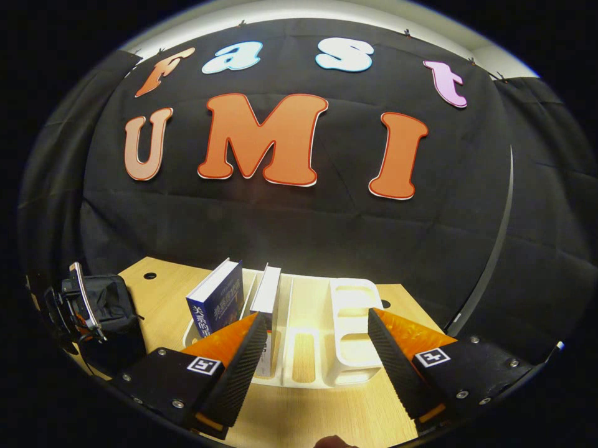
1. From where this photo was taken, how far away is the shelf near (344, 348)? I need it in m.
~0.260 m
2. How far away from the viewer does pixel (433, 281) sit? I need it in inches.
~26.0 in
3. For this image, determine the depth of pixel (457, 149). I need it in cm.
~47.5 cm
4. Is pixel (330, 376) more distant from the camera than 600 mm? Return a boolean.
false
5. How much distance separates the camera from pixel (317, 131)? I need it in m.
~0.492 m
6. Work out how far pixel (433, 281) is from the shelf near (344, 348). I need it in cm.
~63.1 cm
